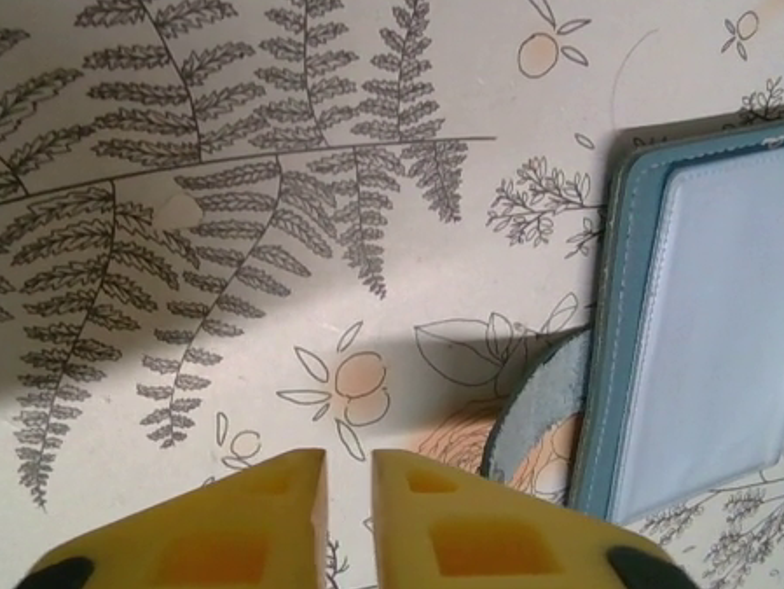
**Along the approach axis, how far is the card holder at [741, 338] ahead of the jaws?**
about 6.3cm

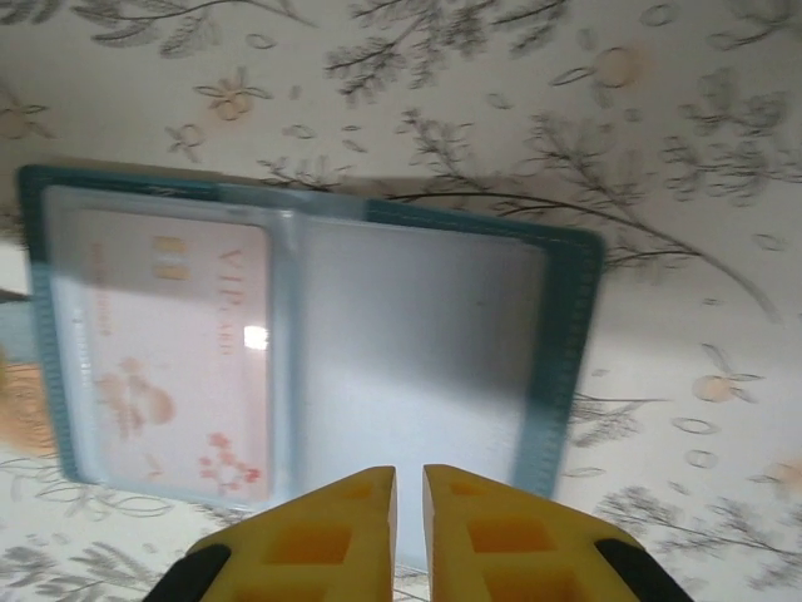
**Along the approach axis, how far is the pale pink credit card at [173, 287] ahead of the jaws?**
about 5.4cm

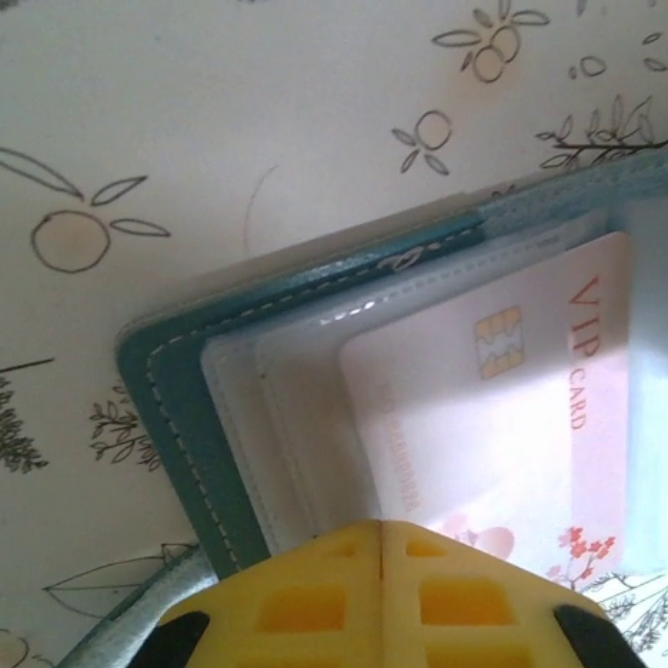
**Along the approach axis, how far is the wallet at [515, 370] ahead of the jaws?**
about 1.6cm

